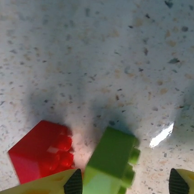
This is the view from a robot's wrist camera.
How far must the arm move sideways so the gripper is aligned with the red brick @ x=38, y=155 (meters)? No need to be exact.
Left by 0.05 m
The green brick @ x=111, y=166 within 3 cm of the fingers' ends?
Yes
